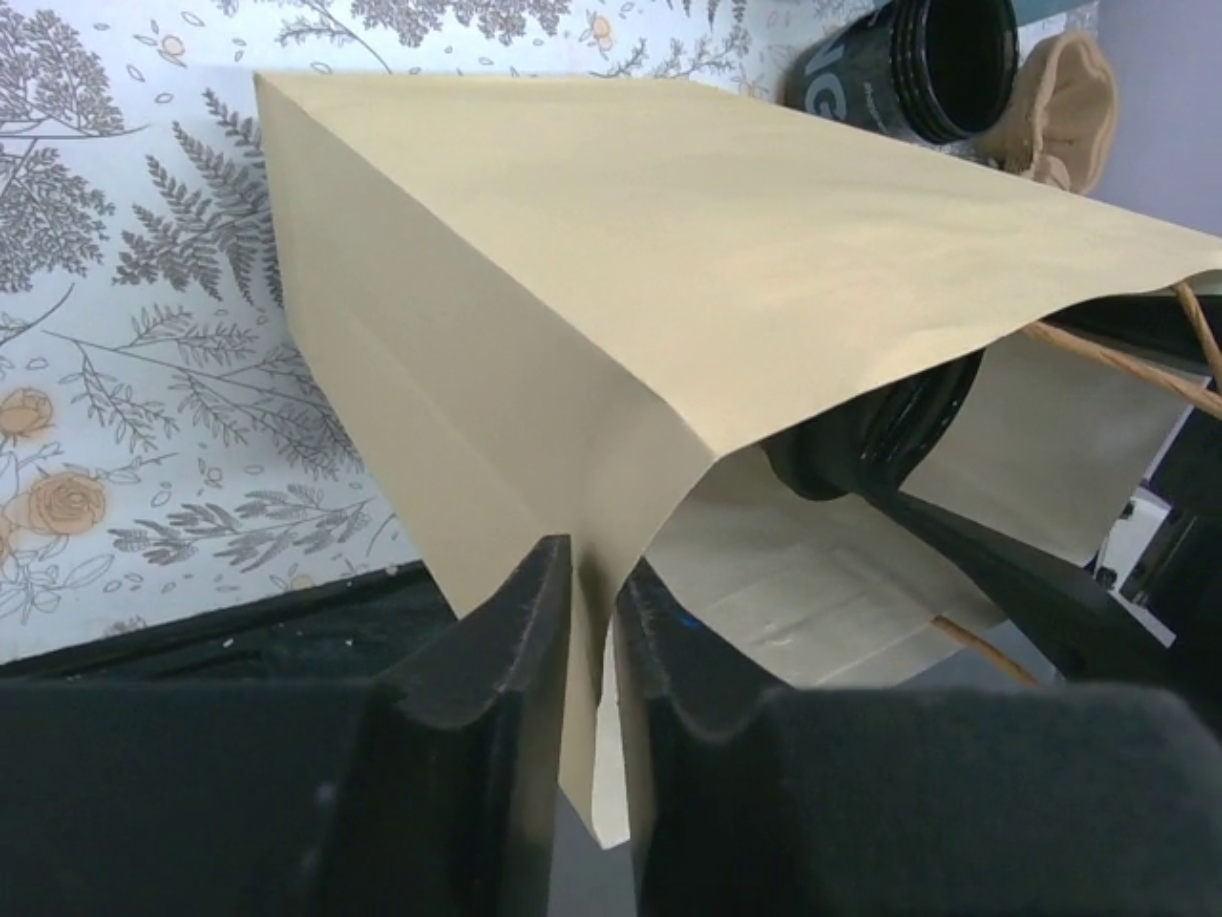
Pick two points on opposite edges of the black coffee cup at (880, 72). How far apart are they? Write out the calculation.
True span ≈ 12.5 cm
Endpoints: (791, 72), (1014, 72)
Span in the image = 1014 - 791 = 223 px
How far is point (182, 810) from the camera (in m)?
0.030
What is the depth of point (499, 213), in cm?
17.0
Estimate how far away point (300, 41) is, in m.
0.328
